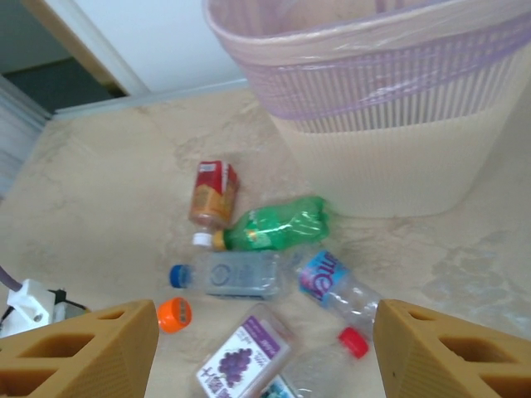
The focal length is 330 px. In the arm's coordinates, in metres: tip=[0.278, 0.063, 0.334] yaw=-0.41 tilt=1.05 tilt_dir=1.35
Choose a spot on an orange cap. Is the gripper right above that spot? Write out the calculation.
Orange cap: at (174, 316)
Spot straight below the gripper: (358, 375)
Offset right in the image ~ -0.150 m
Offset up in the image ~ 0.044 m
Image right, in the arm's axes = (cos(yaw), sin(yaw)) = (cos(-0.41), sin(-0.41)) = (0.917, -0.399)
Image up, in the arm's axes = (-sin(yaw), cos(yaw)) = (0.399, 0.917)
Move = offset right * image right + offset up * image up = -0.150 * (0.917, -0.399) + 0.044 * (0.399, 0.917) = (-0.120, 0.100) m
Target = tip + move = (0.278, 0.063) + (-0.120, 0.100) = (0.158, 0.163) m
Distance to move = sqrt((-0.120)**2 + 0.100**2) = 0.156 m
Lined up (within 0.02 m)? 0.156 >= 0.02, so no
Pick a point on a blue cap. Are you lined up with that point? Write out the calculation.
Blue cap: at (176, 276)
Spot straight below the gripper: (358, 375)
Offset right in the image ~ -0.222 m
Offset up in the image ~ 0.120 m
Image right, in the arm's axes = (cos(yaw), sin(yaw)) = (cos(-0.41), sin(-0.41)) = (0.917, -0.399)
Image up, in the arm's axes = (-sin(yaw), cos(yaw)) = (0.399, 0.917)
Move = offset right * image right + offset up * image up = -0.222 * (0.917, -0.399) + 0.120 * (0.399, 0.917) = (-0.156, 0.199) m
Target = tip + move = (0.278, 0.063) + (-0.156, 0.199) = (0.122, 0.262) m
Distance to move = sqrt((-0.156)**2 + 0.199**2) = 0.253 m
Lined up (within 0.02 m)? 0.253 >= 0.02, so no
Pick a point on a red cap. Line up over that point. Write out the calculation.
Red cap: at (354, 342)
Spot straight below the gripper: (358, 375)
Offset right in the image ~ 0.002 m
Offset up in the image ~ 0.029 m
Image right, in the arm's axes = (cos(yaw), sin(yaw)) = (cos(-0.41), sin(-0.41)) = (0.917, -0.399)
Image up, in the arm's axes = (-sin(yaw), cos(yaw)) = (0.399, 0.917)
Move = offset right * image right + offset up * image up = 0.002 * (0.917, -0.399) + 0.029 * (0.399, 0.917) = (0.013, 0.026) m
Target = tip + move = (0.278, 0.063) + (0.013, 0.026) = (0.291, 0.089) m
Distance to move = sqrt(0.013**2 + 0.026**2) = 0.029 m
Already lined up (within 0.02 m)? 0.029 >= 0.02, so no
